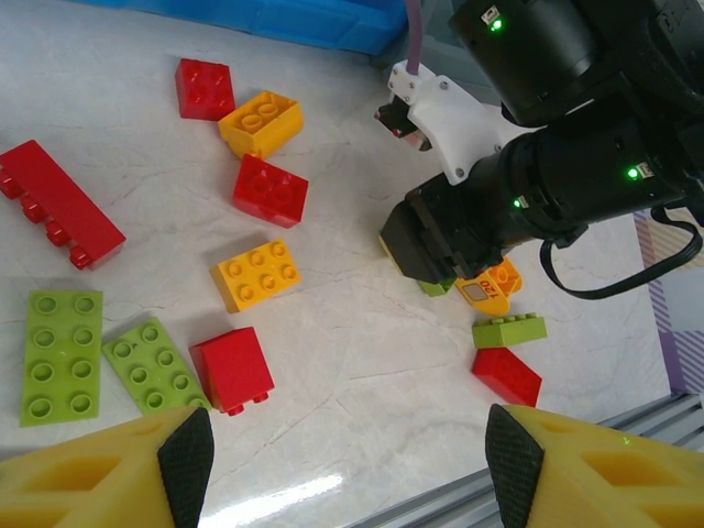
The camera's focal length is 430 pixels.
To grasp the green brick at 508,328, the gripper must open about 24 mm.
Of the small red square and the green brick at 508,328, the camera is closer to the small red square.
The small red square is roughly 35 mm across.
The physical width of the red block comes out to 38 mm.
When the yellow brick at 255,274 and the long red brick at 61,218 are compared by distance to the camera, the closer is the long red brick.
